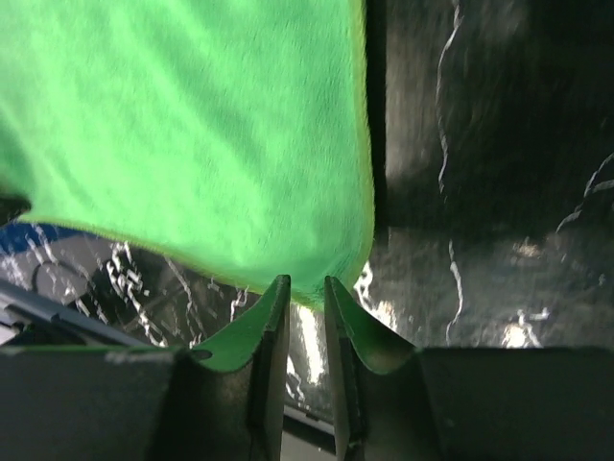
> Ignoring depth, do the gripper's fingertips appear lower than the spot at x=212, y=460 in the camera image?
No.
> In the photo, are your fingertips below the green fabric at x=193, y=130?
Yes.
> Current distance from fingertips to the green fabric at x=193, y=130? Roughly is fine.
About 98 mm from the green fabric at x=193, y=130.
